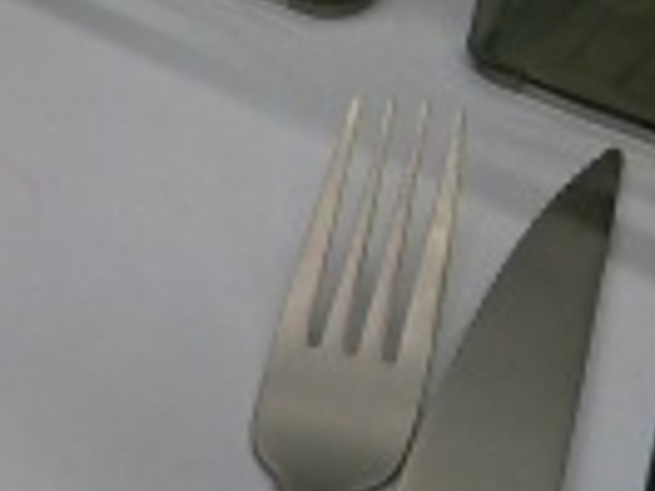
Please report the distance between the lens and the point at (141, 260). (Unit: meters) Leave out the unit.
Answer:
0.186
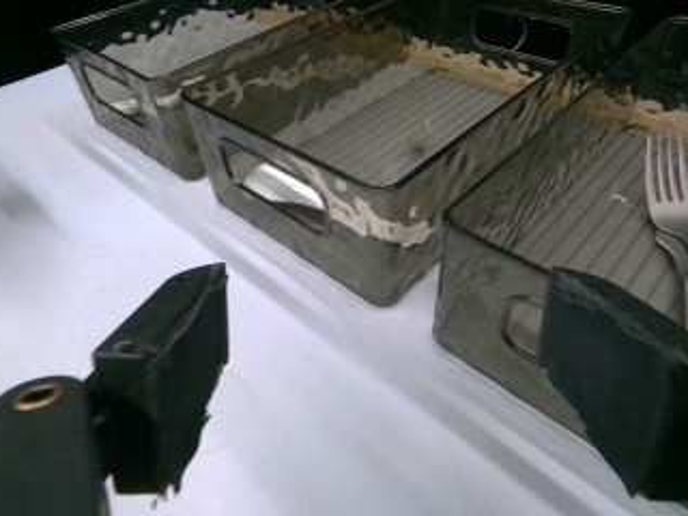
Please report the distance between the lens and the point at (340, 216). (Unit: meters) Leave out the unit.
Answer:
0.213
